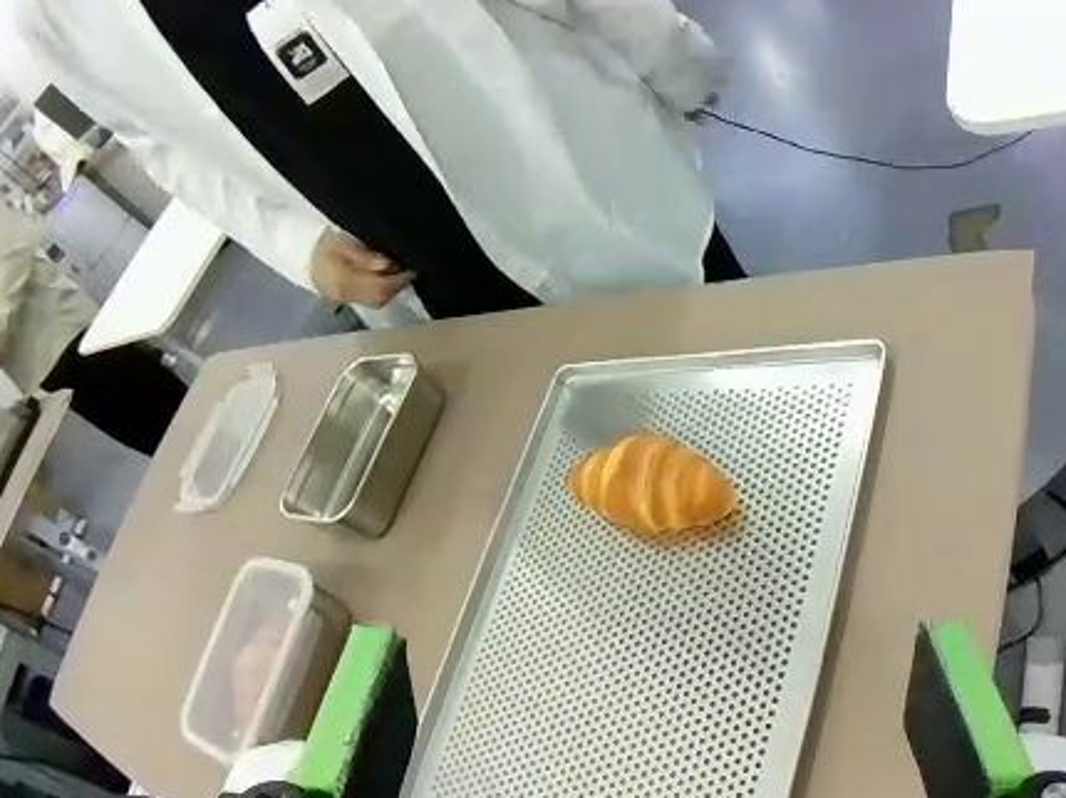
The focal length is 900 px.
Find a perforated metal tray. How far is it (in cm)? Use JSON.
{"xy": [623, 692], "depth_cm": 58.0}
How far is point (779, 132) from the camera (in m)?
2.354
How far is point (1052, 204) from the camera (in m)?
1.745
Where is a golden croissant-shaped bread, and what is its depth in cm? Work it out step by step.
Position in the image: (645, 482)
Edges: (632, 532), (676, 443)
Size in pixels = sqrt((676 - 632)^2 + (532 - 443)^2) = 99 px
Real size: about 7.0 cm
Distance from the camera = focal length * real size / size in pixels = 900 * 7.0 / 99 = 63.6 cm
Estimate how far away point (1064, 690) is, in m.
1.205
